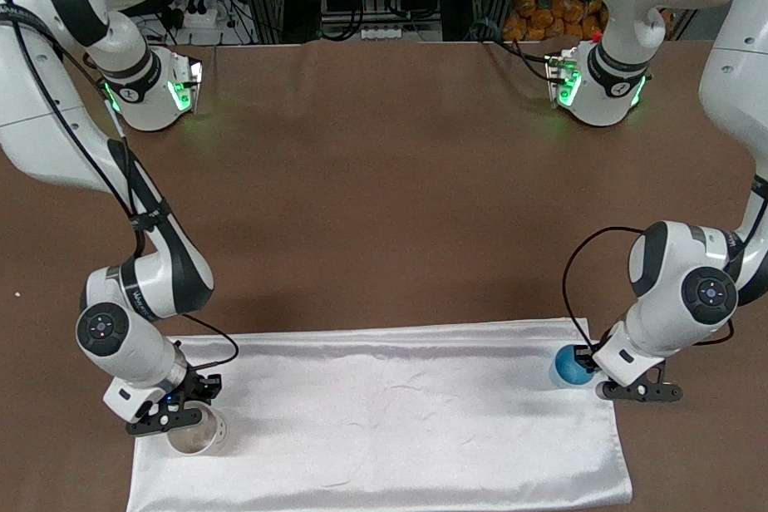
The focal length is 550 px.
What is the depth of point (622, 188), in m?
1.202
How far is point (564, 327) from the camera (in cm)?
107.7
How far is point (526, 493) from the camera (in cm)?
97.4
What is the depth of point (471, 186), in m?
1.204
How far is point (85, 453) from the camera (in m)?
1.028
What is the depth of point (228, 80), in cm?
132.4
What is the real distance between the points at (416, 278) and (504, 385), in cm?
27.8
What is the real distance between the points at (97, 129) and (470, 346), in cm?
72.2
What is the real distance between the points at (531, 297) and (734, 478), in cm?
48.1
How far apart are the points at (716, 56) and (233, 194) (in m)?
0.917
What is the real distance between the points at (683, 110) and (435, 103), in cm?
57.4
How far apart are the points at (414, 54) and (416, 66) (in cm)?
3.9
